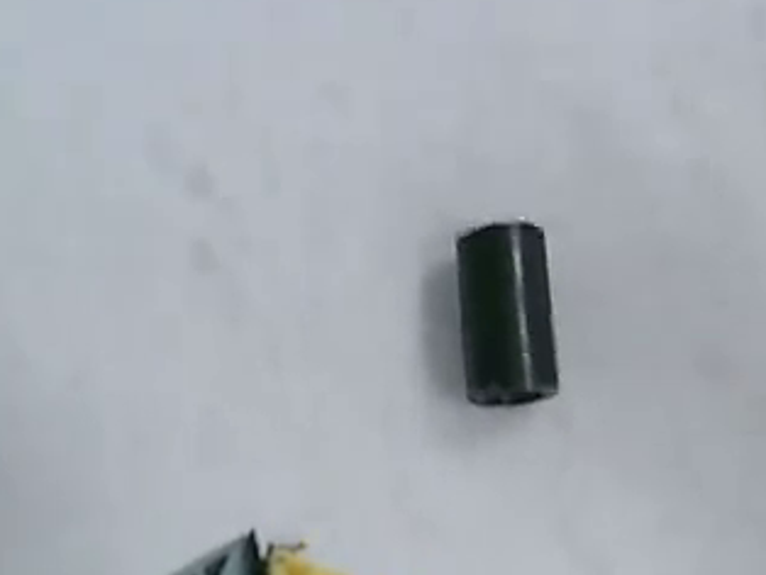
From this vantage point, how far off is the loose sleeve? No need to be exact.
218 millimeters
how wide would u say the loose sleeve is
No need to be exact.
19 millimeters
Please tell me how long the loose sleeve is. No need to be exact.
37 millimeters
